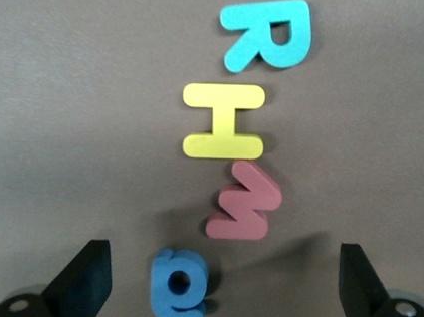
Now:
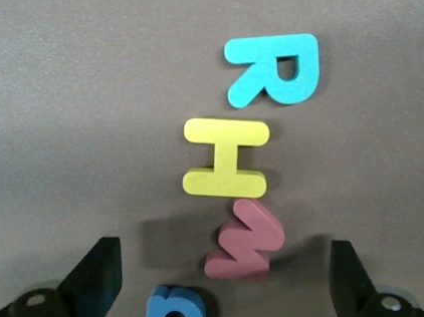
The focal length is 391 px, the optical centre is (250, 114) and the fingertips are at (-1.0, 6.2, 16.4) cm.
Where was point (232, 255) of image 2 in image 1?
[232, 215]
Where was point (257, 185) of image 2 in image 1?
[254, 146]
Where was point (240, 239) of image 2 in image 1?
[239, 199]
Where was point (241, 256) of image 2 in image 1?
[241, 216]
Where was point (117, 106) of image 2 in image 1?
[118, 75]
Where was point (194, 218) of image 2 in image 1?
[195, 181]
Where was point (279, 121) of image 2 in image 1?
[274, 86]
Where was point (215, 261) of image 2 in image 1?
[216, 221]
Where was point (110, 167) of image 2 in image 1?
[113, 134]
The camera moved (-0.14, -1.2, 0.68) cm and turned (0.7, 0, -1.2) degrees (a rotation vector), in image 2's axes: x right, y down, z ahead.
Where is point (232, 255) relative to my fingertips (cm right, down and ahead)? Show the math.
Match in image 1: (232, 215)
Lens distortion: small
Without the rotation = (232, 215) rotated by (-0.7, 0, 1.2) degrees = (230, 220)
Shift in y = 220 - 255 = -35 px
Pixels from centre = 220 - 114 = 106 px
Depth = (focal length * move down - pixels from centre * move ahead) / shift = (391 * (-1.2) - 106 * 0.68) / (-35) = (-469.2 - 72.08) / (-35) = -541.28 / (-35) = 15.5 cm
Right of the camera = (x - centre x) * depth / focal length = (232 - 250) * 15.5 / 391 = -0.7 cm
Down from the camera = (y - centre y) * depth / focal length = (255 - 114) * 15.5 / 391 = 5.6 cm
Offset = (right, down, depth) - fingertips = (-0.7, 5.6, 15.5) - (-1.0, 6.2, 16.4) = (0.3, -0.6, -0.9) cm
Between the fingers? yes
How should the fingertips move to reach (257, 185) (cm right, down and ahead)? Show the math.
Match in image 1: (254, 146)
Lens distortion: small
Without the rotation = (254, 146) rotated by (-0.7, 0, 1.2) degrees = (253, 151)
Shift in y = 151 - 185 = -34 px
Pixels from centre = 151 - 114 = 37 px
Depth = (focal length * move down - pixels from centre * move ahead) / shift = (391 * (-1.2) - 37 * 0.68) / (-34) = (-469.2 - 25.16) / (-34) = -494.36 / (-34) = 14.5 cm
Right of the camera = (x - centre x) * depth / focal length = (257 - 250) * 14.5 / 391 = 0.3 cm
Down from the camera = (y - centre y) * depth / focal length = (185 - 114) * 14.5 / 391 = 2.6 cm
Offset = (right, down, depth) - fingertips = (0.3, 2.6, 14.5) - (-1.0, 6.2, 16.4) = (1.3, -3.6, -1.9) cm
Between the fingers? no
